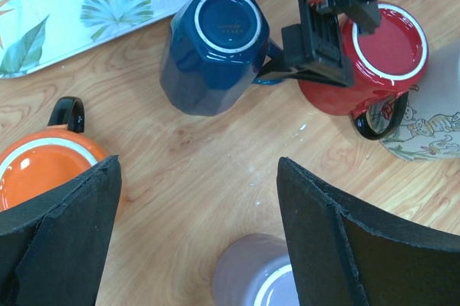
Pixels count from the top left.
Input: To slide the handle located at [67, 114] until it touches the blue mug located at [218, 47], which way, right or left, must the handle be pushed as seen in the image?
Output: right
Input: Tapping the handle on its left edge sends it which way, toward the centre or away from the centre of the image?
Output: toward the centre
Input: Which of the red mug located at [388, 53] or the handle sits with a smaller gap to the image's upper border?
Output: the red mug
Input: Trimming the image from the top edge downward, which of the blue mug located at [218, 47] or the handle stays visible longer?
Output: the handle
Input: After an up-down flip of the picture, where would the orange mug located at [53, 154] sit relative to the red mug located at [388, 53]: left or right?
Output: left
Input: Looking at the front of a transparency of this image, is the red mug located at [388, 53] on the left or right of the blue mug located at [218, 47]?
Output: right
